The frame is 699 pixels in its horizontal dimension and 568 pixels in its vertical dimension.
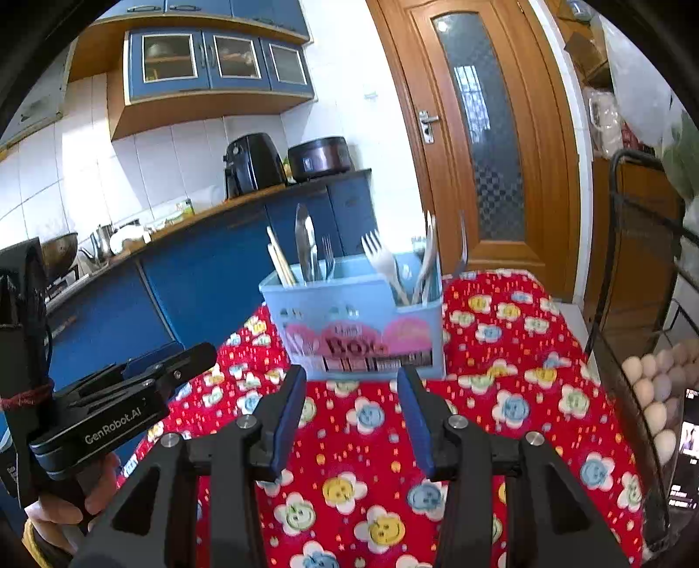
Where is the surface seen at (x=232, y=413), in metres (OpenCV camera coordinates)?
(-0.149, 0.138, 0.295)

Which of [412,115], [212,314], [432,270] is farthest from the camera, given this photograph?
[412,115]

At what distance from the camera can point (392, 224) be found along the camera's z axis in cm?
148.6

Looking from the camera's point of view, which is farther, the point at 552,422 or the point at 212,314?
the point at 212,314

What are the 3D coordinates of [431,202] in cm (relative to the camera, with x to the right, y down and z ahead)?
(42.7, -53.3, 129.7)

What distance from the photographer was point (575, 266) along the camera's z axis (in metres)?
1.02

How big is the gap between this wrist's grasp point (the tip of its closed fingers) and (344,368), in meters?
0.18

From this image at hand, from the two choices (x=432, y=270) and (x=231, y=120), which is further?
(x=231, y=120)

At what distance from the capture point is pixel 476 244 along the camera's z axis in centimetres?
129.5

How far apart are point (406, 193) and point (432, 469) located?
1.47m

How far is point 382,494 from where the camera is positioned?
0.18 m

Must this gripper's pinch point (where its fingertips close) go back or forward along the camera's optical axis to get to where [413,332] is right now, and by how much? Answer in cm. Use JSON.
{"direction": "forward", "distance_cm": 13.0}

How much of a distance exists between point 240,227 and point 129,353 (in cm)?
49.0

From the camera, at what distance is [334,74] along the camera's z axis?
1107mm

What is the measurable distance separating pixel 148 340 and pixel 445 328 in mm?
672

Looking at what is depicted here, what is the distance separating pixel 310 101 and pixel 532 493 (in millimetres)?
1787

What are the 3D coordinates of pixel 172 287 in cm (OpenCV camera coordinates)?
(-46.2, -4.2, 58.4)

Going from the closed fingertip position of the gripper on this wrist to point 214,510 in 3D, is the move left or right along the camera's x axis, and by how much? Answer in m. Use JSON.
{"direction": "left", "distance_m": 0.032}

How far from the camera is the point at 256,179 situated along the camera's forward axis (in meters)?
0.95

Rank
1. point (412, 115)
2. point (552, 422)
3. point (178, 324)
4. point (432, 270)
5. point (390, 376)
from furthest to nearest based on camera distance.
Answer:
point (412, 115) > point (178, 324) > point (390, 376) > point (432, 270) > point (552, 422)

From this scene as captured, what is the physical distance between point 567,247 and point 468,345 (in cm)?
121.5

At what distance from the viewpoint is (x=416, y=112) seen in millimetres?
1068

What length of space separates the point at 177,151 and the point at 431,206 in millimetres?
1316

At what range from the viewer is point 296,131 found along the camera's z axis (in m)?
1.42

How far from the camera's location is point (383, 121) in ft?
3.85

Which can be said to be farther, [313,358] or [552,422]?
[313,358]

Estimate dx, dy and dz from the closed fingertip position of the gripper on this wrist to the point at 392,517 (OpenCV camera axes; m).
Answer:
(0.032, 0.130, 0.030)
